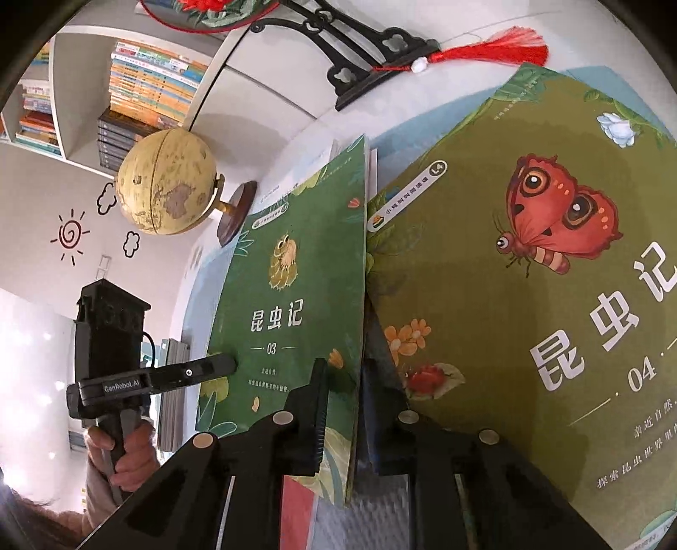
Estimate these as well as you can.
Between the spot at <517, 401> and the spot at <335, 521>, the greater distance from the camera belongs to the spot at <335, 521>.
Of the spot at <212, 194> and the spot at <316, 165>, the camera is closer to the spot at <316, 165>.
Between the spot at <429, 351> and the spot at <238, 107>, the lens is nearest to the spot at <429, 351>.
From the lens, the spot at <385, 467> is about 6.1 cm away.
